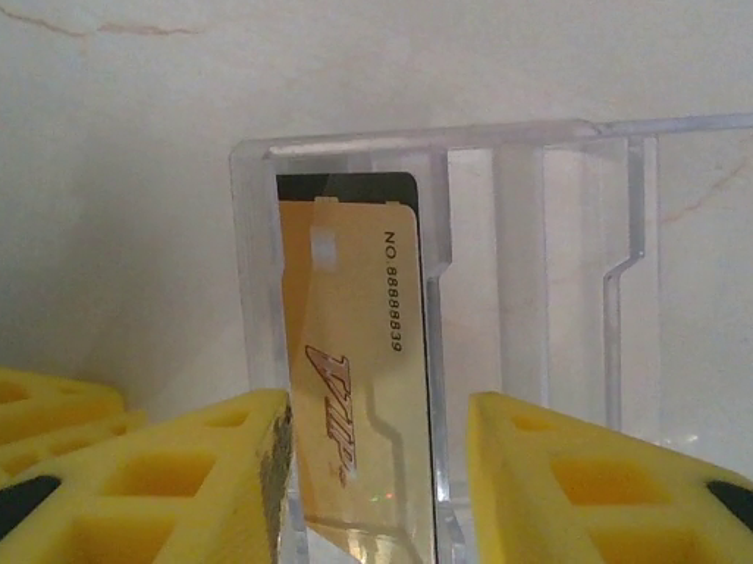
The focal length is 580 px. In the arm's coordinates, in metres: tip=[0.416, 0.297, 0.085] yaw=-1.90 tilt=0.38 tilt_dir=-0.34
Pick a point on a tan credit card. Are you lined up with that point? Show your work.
Tan credit card: at (345, 344)
Going straight down, the gripper lands at: (378, 366)
Offset right in the picture ≈ -0.007 m
Offset up in the picture ≈ 0.002 m
Picture right, in the arm's axes = (cos(yaw), sin(yaw)) = (cos(-1.90), sin(-1.90)) = (-0.323, -0.946)
Picture up, in the arm's axes = (-sin(yaw), cos(yaw)) = (0.946, -0.323)
Move = offset right · picture right + offset up · picture up = -0.007 · (-0.323, -0.946) + 0.002 · (0.946, -0.323) = (0.004, 0.006) m
Target = tip + move = (0.416, 0.297) + (0.004, 0.006) = (0.420, 0.303) m
Length of the move = √(0.004² + 0.006²) = 0.007 m
Lined up (within 0.02 m)? 0.007 < 0.02, so yes
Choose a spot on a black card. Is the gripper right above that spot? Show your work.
Black card: at (345, 185)
Going straight down, the gripper lands at: (378, 366)
Offset right in the picture ≈ -0.007 m
Offset up in the picture ≈ 0.037 m
Picture right, in the arm's axes = (cos(yaw), sin(yaw)) = (cos(-1.90), sin(-1.90)) = (-0.323, -0.946)
Picture up, in the arm's axes = (-sin(yaw), cos(yaw)) = (0.946, -0.323)
Move = offset right · picture right + offset up · picture up = -0.007 · (-0.323, -0.946) + 0.037 · (0.946, -0.323) = (0.037, -0.005) m
Target = tip + move = (0.416, 0.297) + (0.037, -0.005) = (0.453, 0.292) m
Length of the move = √(0.037² + (-0.005)²) = 0.037 m
Lined up (within 0.02 m)? 0.037 ≥ 0.02, so no
